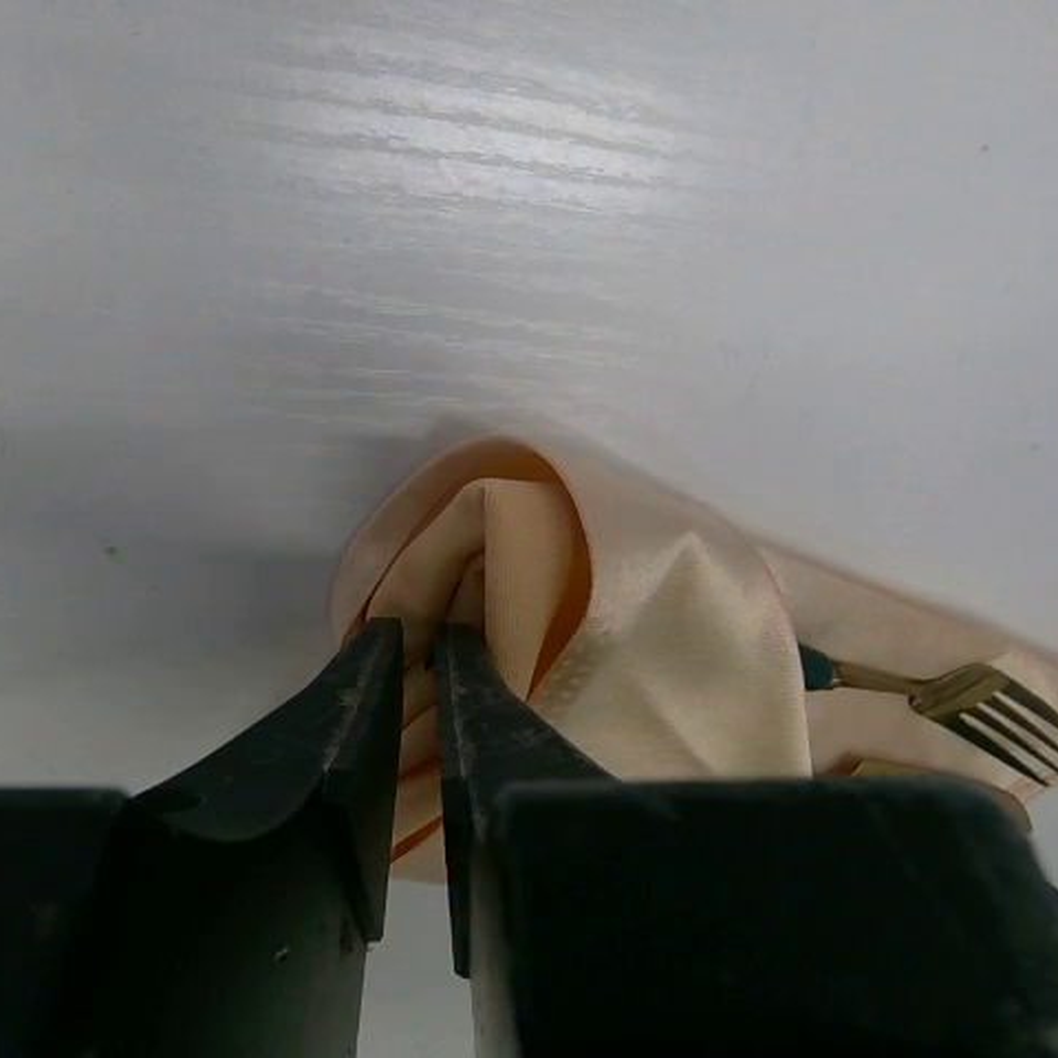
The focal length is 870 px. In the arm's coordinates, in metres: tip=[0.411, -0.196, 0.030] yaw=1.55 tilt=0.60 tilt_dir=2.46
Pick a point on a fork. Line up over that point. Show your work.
Fork: at (977, 693)
Spot straight below the gripper: (417, 635)
Error right in the picture ~ 0.161 m
Error up in the picture ~ -0.057 m
Picture right, in the arm's axes = (cos(yaw), sin(yaw)) = (cos(1.55), sin(1.55)) = (0.021, 1.000)
Picture up, in the arm's axes = (-sin(yaw), cos(yaw)) = (-1.000, 0.021)
Move = error right * picture right + error up * picture up = 0.161 * (0.021, 1.000) + (-0.057) * (-1.000, 0.021) = (0.060, 0.160) m
New position = tip + move = (0.411, -0.196) + (0.060, 0.160) = (0.471, -0.036) m
Distance to move = sqrt(0.060**2 + 0.160**2) = 0.171 m
Already lined up (within 0.02 m)? 0.171 >= 0.02, so no
